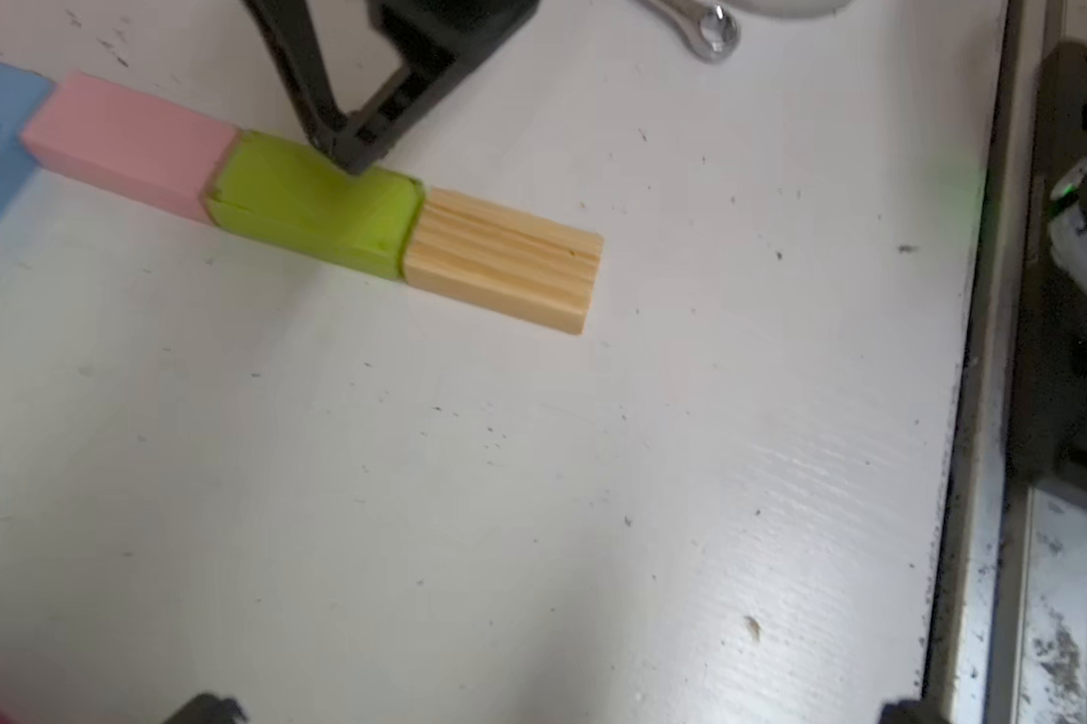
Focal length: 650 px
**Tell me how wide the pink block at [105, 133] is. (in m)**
0.032 metres

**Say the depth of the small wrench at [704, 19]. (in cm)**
26.5 centimetres

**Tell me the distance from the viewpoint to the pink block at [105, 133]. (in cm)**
20.5 centimetres

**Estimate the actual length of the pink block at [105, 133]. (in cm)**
5.8 centimetres

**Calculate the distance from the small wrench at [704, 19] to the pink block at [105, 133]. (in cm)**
21.9 centimetres

